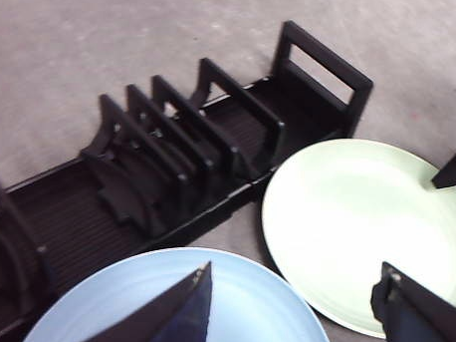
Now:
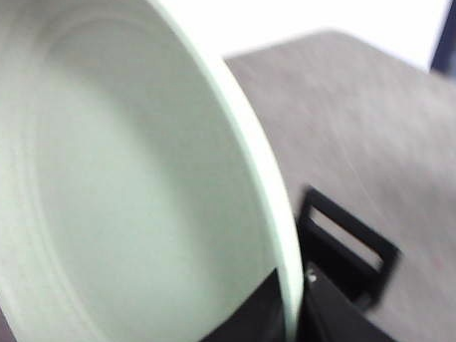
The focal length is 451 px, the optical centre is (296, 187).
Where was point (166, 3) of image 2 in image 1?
out of view
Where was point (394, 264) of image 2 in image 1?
[367, 98]
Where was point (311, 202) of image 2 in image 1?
[288, 38]
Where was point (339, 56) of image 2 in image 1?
out of view
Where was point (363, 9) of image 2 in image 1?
out of view
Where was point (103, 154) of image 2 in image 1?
out of view
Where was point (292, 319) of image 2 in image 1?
moved
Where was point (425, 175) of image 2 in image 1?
[418, 39]
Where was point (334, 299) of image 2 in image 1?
on the gripper
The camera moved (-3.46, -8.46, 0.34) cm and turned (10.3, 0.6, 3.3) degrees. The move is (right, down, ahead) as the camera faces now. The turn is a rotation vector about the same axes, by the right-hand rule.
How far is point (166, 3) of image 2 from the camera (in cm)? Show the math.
In image 1: out of view, so can't triangulate
Depth ≈ 9.9 cm
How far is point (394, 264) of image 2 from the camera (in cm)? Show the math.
In image 1: (367, 98)
Lens distortion: small
With the camera's turn undone = (367, 98) rotated by (-10.3, -0.6, -3.3) degrees = (358, 177)
Shift in y = 177 - 264 = -87 px
Pixels from centre = 177 - 187 = -10 px
Depth = (focal length * move down - pixels from centre * move ahead) / shift = (451 * (-8.46) - (-10) * 0.34) / (-87) = (-3815.46 - (-3.4)) / (-87) = -3812.06 / (-87) = 43.8 cm
